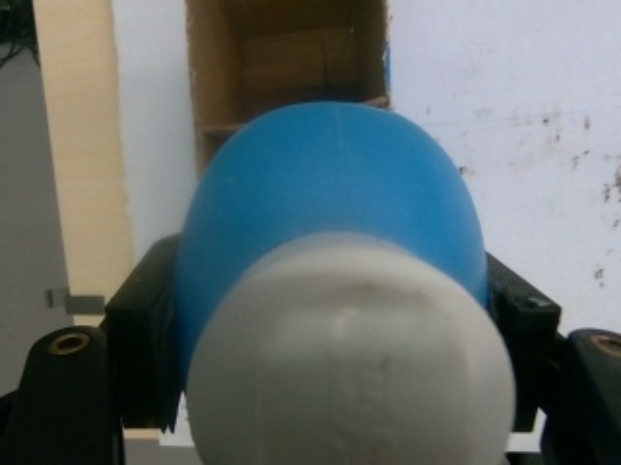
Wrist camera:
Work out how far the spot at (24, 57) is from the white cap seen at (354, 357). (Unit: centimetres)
About 133.2 cm apart.
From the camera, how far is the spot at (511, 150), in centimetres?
36.6 cm, roughly.
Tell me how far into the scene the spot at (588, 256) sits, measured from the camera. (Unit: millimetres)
It's about 374 mm away.
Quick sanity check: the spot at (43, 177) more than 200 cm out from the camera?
no
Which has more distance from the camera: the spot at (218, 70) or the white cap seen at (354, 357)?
It's the spot at (218, 70).
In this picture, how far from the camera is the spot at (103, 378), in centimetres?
The spot at (103, 378) sits about 5.9 cm away.
